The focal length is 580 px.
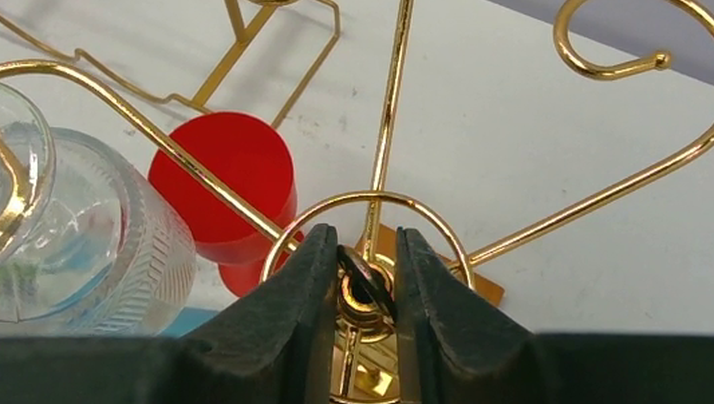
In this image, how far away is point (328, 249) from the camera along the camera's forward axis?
0.126 metres

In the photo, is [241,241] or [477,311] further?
[241,241]

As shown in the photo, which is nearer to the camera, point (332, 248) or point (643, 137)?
point (332, 248)

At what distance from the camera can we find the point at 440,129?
1.728 feet

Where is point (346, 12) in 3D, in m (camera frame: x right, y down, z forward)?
(-0.010, -0.190, 0.572)

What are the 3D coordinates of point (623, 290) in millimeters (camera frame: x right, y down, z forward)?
(220, 73, 474)

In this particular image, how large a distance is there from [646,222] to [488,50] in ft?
0.706

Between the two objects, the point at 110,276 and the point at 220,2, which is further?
the point at 220,2

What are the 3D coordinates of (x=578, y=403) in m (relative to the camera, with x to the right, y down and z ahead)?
(0.012, 0.011, 0.032)

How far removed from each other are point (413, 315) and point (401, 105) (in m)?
0.457

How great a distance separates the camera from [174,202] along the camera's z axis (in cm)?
33.2

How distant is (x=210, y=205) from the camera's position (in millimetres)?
330

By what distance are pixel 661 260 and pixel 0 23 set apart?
655 millimetres

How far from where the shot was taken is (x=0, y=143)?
14.0cm

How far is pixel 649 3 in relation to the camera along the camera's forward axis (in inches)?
19.76

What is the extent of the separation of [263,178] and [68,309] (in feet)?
0.590

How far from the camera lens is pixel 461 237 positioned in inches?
19.36

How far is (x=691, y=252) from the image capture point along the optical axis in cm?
48.3

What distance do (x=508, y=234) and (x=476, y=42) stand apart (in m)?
0.197

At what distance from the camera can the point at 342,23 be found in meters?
0.568

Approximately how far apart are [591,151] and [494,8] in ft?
0.578

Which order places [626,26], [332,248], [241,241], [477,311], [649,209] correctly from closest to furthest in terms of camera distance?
[477,311]
[332,248]
[241,241]
[649,209]
[626,26]

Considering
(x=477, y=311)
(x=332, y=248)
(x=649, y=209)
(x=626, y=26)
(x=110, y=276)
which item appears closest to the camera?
(x=477, y=311)
